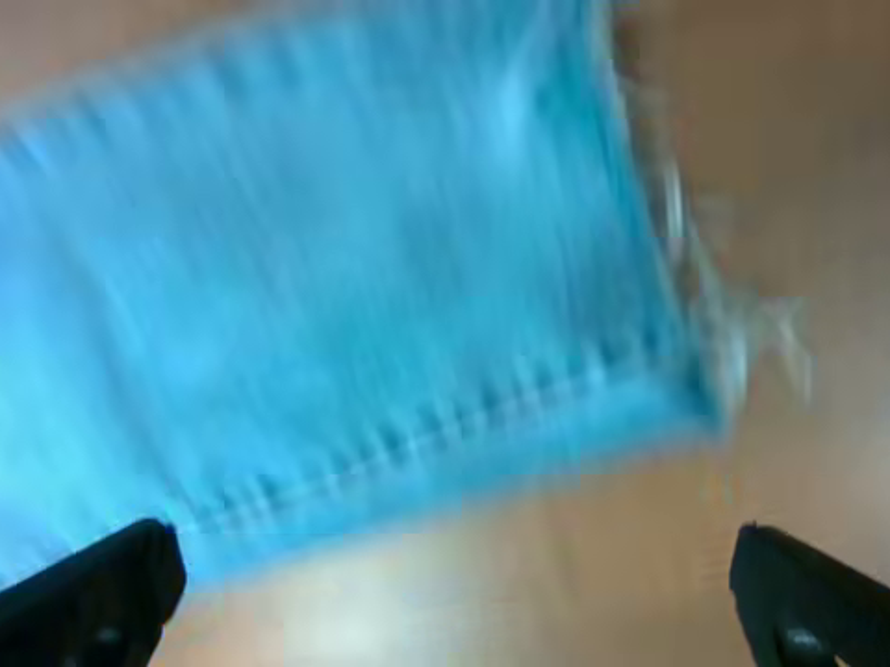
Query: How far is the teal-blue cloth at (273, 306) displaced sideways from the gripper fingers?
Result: Left by 54 mm
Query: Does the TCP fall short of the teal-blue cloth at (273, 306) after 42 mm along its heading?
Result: Yes
